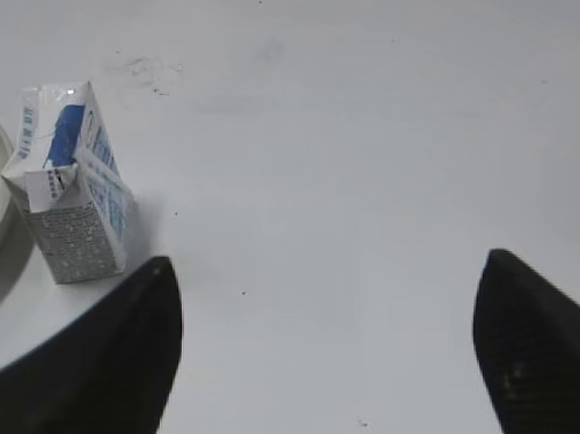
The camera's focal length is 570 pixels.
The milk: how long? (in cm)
approximately 11.9 cm
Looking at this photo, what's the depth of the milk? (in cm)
approximately 29.0 cm
